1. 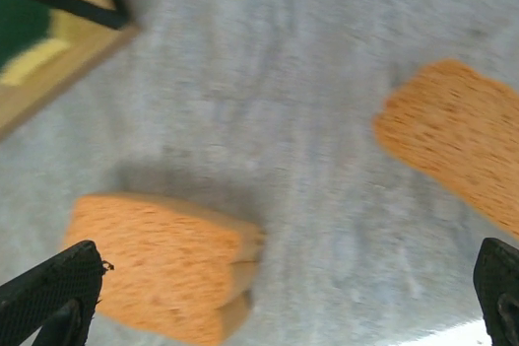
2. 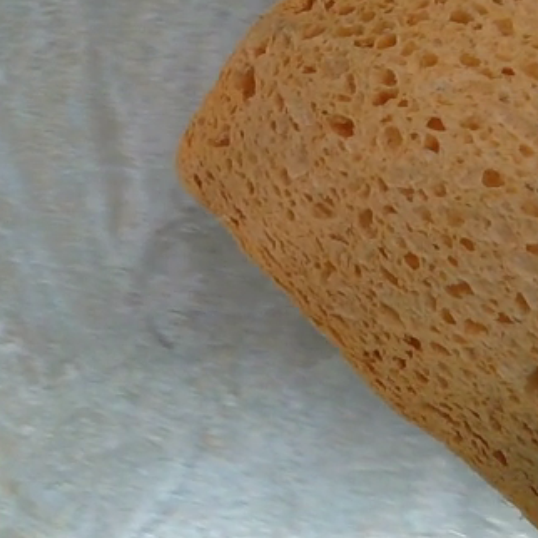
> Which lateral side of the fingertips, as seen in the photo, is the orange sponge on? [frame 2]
right
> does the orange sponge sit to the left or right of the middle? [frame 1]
left
